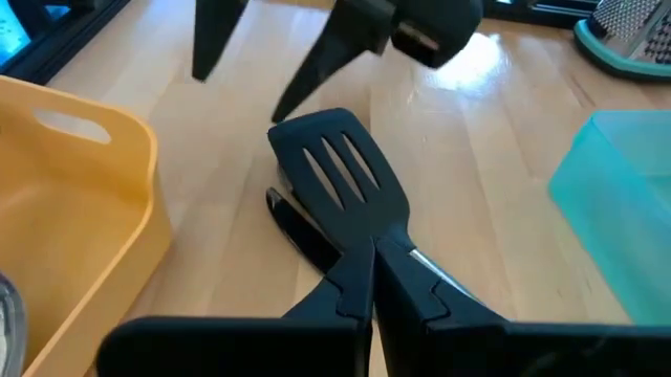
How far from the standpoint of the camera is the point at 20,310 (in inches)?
6.09

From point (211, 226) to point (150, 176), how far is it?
0.249ft

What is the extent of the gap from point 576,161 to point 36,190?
0.379m

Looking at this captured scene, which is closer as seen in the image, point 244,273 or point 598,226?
point 244,273

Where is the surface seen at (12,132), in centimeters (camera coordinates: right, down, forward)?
(-19.0, -3.5, 19.5)

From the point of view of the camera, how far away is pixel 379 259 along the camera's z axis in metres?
0.087

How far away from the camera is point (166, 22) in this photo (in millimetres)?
383

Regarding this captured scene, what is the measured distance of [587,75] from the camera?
41.6 centimetres

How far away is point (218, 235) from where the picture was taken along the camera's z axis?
0.743 ft

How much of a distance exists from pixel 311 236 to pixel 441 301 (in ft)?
0.555

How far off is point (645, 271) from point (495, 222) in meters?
0.091

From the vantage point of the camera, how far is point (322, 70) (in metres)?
0.182

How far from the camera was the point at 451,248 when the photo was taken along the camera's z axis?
0.241 metres

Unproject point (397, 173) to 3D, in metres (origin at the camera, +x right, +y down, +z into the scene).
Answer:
(0.049, -0.015, 0.280)

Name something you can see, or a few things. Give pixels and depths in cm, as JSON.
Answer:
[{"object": "black slotted turner", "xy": [341, 179], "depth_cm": 23.3}]

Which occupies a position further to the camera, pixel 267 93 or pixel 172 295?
pixel 267 93

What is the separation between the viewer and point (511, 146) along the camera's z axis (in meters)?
0.317

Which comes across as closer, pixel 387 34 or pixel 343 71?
pixel 387 34
